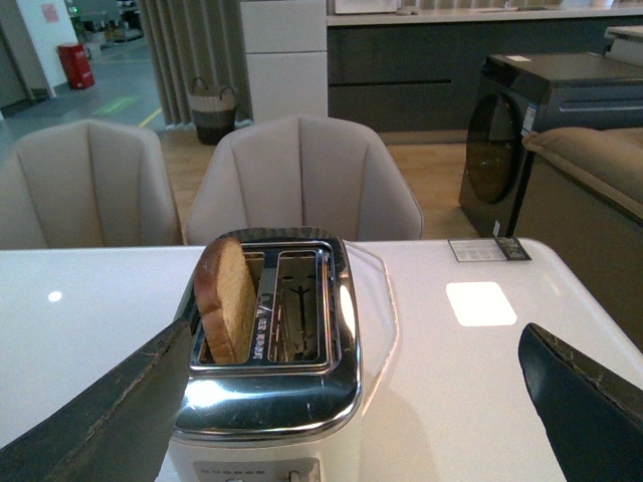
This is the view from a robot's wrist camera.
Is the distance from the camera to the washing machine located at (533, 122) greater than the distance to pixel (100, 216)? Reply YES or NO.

YES

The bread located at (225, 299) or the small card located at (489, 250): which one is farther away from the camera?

The small card is further.

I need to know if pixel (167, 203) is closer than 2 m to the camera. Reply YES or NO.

YES

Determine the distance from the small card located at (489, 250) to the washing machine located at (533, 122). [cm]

Around 108.1 cm.

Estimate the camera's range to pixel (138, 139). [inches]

About 35.2 in.

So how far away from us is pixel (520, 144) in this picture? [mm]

Roughly 1624 mm from the viewpoint.

